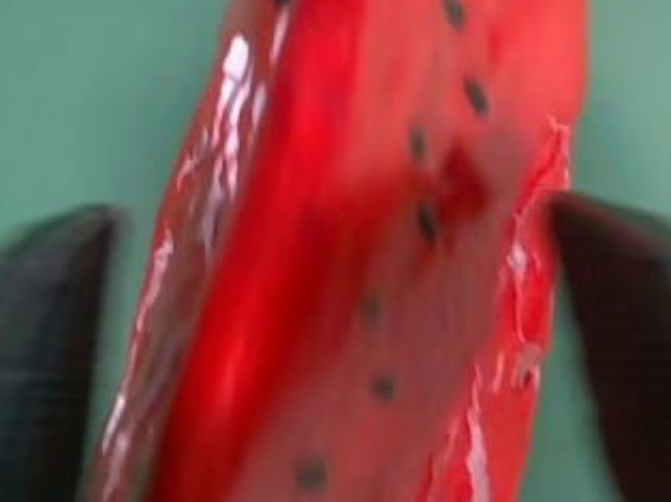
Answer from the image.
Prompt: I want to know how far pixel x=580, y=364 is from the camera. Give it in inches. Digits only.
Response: 3.7

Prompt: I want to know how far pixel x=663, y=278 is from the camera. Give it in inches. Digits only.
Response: 3.2

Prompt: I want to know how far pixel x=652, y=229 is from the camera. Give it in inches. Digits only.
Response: 3.5

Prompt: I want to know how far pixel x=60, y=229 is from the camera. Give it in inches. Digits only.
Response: 3.1

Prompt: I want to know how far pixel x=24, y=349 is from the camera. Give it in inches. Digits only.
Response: 2.7

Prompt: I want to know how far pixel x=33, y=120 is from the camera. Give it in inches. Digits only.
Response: 5.8

